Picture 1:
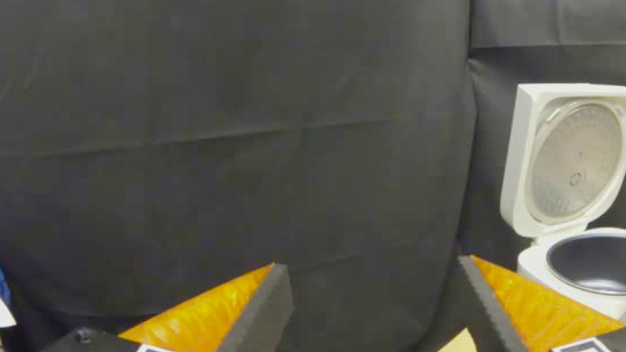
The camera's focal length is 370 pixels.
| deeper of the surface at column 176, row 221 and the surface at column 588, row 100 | surface at column 176, row 221 |
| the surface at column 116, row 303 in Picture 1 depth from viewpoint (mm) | 644 |
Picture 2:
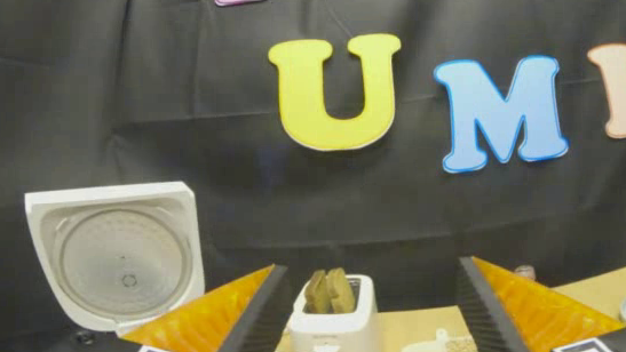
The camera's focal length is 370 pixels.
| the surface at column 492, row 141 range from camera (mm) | 864 |
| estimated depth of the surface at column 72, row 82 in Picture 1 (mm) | 510 |
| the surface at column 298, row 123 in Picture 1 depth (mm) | 782 |
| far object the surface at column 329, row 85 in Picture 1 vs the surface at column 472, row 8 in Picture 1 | surface at column 472, row 8 in Picture 1 |
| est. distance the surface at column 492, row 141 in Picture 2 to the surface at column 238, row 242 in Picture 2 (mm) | 759 |
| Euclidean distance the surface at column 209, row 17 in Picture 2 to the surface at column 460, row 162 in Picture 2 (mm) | 883 |
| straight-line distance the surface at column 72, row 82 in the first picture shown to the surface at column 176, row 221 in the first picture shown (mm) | 349 |
